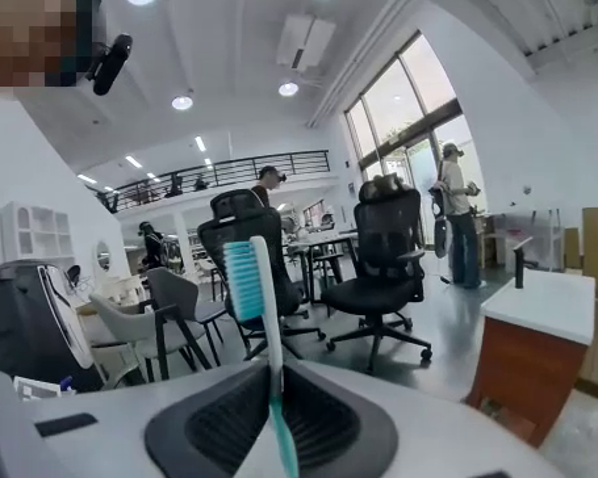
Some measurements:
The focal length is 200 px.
* **point column 364, row 254 observed depth:** 1.45 m
* **point column 414, row 163 depth value:** 4.08 m
* **lens-to-point column 139, row 175 distance:** 5.11 m
* **range point column 139, row 175 to point column 351, row 125:** 6.71 m
* **measured distance point column 364, row 254 to point column 255, row 134:** 6.09 m
* **depth to point column 133, row 116:** 4.22 m
